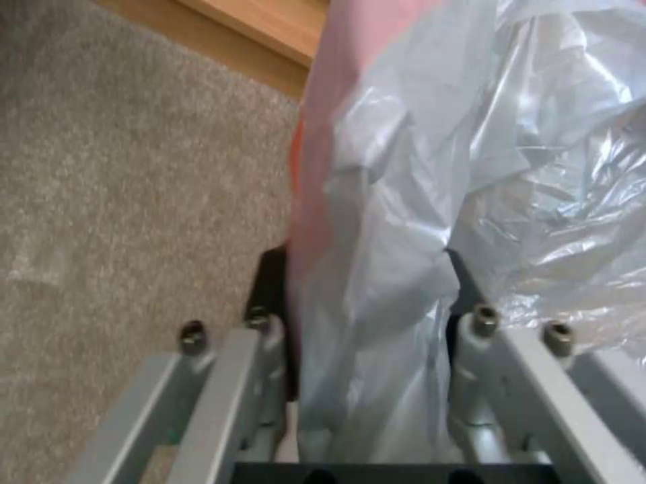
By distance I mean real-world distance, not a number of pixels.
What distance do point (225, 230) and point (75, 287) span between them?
0.14 m

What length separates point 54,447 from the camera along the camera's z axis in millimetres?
262

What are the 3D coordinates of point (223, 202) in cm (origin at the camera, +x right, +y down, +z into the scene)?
(-11.1, -3.3, 37.0)

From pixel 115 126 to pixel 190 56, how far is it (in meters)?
0.11

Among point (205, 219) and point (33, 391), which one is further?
point (205, 219)

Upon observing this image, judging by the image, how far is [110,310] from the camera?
0.988 feet

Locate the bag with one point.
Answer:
(404, 221)

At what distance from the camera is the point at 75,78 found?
1.133 ft

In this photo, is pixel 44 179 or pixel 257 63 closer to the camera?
pixel 44 179

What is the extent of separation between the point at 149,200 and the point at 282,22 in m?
0.21

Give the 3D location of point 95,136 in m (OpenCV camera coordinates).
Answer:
(-0.236, -0.082, 0.338)

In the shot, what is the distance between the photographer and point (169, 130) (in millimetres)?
369

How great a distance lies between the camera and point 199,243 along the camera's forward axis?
347 millimetres

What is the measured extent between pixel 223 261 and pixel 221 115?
139mm

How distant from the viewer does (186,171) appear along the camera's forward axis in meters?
0.36

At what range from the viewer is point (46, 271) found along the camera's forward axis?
29.0 centimetres

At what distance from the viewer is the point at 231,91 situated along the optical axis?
406 mm

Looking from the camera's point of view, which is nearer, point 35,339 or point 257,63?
point 35,339
